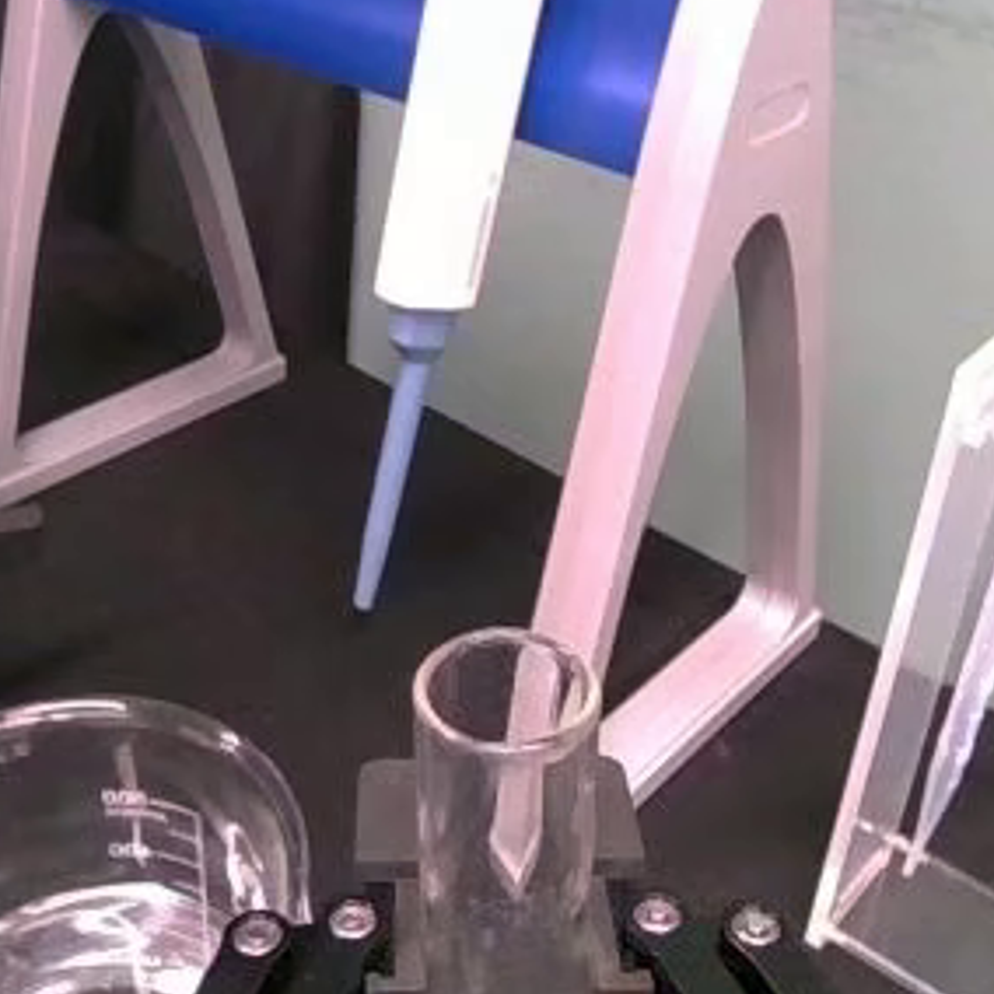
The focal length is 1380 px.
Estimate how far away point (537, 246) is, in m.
0.995
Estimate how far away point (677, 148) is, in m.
0.333
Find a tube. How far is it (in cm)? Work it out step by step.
Pixel: (509, 817)
Endpoints: (421, 855), (593, 855)
Size in pixels = 593 − 421 = 172 px
Physical size ≈ 1.7 cm
Depth = focal length × physical size ÷ size in pixels = 1380 × 1.7 ÷ 172 = 13.6 cm
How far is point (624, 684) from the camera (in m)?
0.505
